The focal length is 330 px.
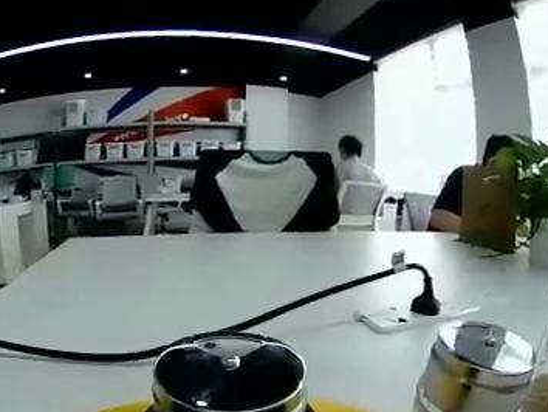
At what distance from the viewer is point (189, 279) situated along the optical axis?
0.43 m

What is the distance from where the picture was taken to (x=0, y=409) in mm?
120

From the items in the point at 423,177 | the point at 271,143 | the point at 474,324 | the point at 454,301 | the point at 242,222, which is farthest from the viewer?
the point at 271,143

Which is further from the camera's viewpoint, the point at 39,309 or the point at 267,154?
the point at 267,154

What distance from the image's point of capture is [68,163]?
2908 mm

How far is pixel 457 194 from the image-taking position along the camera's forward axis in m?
1.26

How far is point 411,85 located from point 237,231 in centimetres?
336.6

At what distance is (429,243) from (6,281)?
3135 millimetres

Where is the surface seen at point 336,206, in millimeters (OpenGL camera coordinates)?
(198, 1, -1016)

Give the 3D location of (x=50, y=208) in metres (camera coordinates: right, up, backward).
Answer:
(-2.772, 0.076, -3.389)

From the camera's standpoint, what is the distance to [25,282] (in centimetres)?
35.8

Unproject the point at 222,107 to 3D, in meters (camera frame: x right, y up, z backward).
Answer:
(-0.768, 1.554, -4.898)

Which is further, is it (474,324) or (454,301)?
(454,301)

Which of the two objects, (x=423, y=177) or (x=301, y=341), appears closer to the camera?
(x=301, y=341)

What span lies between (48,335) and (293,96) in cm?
541.1

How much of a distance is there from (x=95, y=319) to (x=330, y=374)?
23.3 cm

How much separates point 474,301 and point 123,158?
4.75 m

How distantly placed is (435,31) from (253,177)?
3025 millimetres

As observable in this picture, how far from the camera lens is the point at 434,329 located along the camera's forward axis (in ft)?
0.98

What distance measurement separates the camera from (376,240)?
833 mm

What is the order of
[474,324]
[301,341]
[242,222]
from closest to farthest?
[474,324] → [301,341] → [242,222]

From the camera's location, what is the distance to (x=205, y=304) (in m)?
0.35

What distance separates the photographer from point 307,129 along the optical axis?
5.31m
